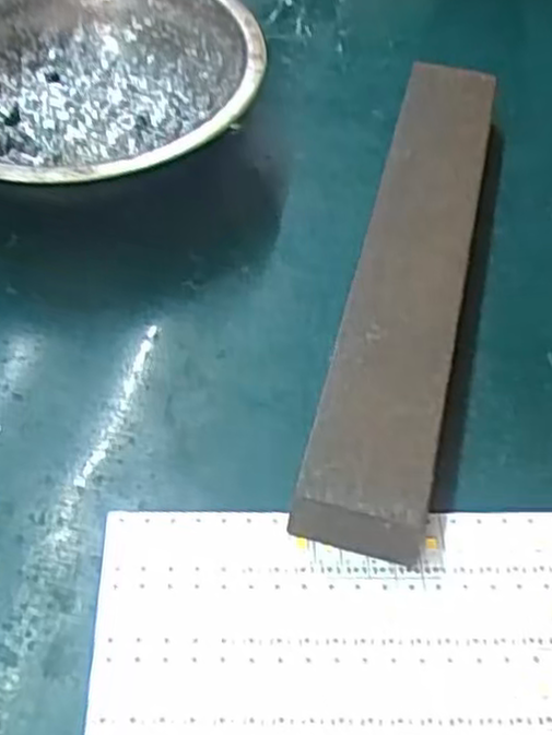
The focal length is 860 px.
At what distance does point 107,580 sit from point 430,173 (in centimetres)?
16.4

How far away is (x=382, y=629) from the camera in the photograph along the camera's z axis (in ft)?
0.672

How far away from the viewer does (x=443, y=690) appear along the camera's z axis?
0.197 m

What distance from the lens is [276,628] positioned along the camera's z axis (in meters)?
0.204

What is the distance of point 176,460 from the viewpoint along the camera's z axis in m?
0.232

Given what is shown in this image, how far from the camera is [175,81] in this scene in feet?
1.051

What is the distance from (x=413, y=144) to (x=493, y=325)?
70mm

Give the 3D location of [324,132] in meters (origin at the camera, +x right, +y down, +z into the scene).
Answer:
(0.018, -0.089, 0.322)

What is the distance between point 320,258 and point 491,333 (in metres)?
0.059

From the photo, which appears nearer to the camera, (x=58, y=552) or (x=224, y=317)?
(x=58, y=552)

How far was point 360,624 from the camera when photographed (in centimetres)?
20.5

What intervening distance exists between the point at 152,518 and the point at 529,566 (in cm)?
9.4

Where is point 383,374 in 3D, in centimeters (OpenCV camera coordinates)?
(2.8, 0.2, 22.7)

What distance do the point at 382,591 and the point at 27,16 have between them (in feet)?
0.819

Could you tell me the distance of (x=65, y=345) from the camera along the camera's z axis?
0.253 metres

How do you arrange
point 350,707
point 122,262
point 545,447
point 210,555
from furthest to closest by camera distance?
point 122,262
point 545,447
point 210,555
point 350,707

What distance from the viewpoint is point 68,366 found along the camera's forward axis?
24.9 cm

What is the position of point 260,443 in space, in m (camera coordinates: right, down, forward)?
(-0.004, 0.021, 0.236)

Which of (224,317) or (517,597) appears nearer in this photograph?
(517,597)

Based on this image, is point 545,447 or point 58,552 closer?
point 58,552

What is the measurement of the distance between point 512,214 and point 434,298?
68mm

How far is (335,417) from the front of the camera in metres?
0.218

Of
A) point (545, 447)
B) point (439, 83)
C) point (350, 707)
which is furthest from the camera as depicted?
point (439, 83)
